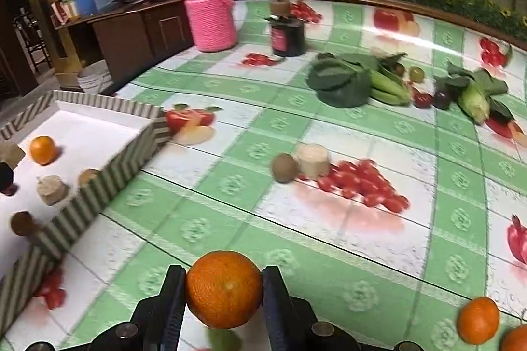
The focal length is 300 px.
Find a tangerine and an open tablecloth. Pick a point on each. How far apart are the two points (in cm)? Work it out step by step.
Tangerine: at (224, 288), depth ≈ 10.7 cm
Open tablecloth: at (407, 232), depth ≈ 19.1 cm
Offset in the image plane ≈ 13.8 cm
Depth offset = 19.1 − 10.7 = 8.4 cm
Total distance = √(offset in the image plane² + depth offset²) = √(13.8² + 8.4²) = 16.2 cm
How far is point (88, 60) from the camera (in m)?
1.864
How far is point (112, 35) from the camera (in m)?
1.413
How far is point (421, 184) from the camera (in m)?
0.217
